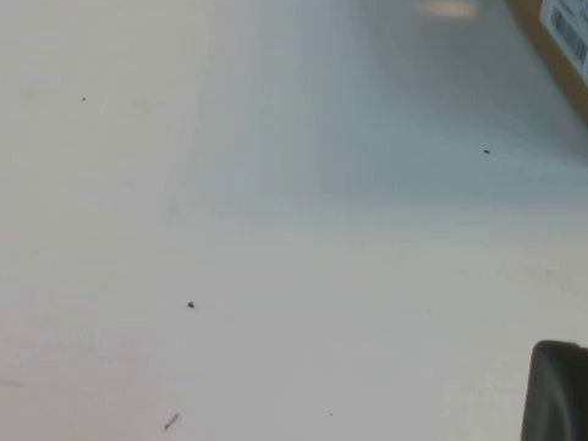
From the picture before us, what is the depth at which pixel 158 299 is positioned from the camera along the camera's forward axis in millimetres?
283

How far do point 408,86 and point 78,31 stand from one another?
19.2 centimetres

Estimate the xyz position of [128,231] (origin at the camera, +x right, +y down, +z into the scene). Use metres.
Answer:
(-0.069, 0.005, 0.311)

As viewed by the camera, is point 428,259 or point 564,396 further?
point 428,259

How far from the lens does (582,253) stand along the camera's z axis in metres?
0.312

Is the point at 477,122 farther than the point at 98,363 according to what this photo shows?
Yes

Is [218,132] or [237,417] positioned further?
[218,132]

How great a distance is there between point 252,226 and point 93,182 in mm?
76

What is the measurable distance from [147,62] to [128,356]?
0.204 m

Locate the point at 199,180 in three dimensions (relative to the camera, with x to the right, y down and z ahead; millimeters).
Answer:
(-43, -18, 339)

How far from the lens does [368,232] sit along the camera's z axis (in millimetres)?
317

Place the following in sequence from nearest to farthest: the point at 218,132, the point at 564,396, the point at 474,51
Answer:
1. the point at 564,396
2. the point at 218,132
3. the point at 474,51

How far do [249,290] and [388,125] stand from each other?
0.135 metres

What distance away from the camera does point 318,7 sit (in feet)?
1.554

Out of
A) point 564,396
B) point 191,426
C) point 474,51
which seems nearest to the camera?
point 564,396

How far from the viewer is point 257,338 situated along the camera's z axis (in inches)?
10.63

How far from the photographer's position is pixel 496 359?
0.267 m

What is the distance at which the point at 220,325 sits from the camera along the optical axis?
0.274m

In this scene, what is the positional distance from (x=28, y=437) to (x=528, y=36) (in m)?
0.356

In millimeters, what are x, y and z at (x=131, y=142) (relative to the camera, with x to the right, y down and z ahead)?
(-78, -37, 359)

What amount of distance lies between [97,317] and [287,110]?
0.525 ft

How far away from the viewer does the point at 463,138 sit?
372 mm

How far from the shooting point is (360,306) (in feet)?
0.932
